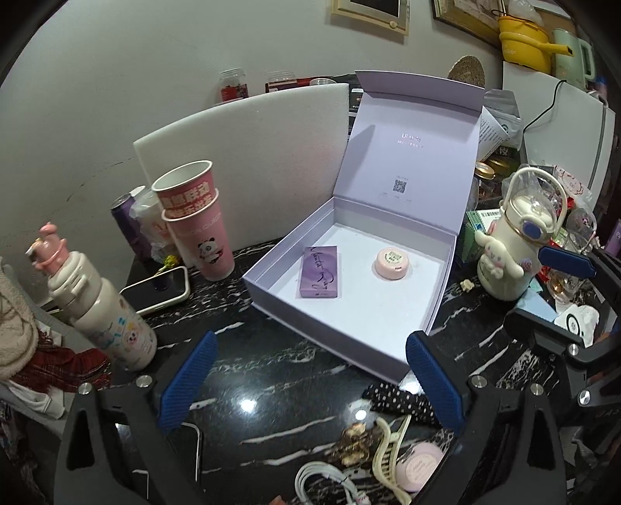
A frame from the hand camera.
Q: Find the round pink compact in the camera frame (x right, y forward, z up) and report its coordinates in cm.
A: (11.8, 32.4, -0.2)
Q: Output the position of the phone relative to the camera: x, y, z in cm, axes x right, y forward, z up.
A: (-24.9, 33.8, -4.5)
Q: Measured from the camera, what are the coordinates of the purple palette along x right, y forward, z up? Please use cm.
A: (1.6, 33.4, -1.3)
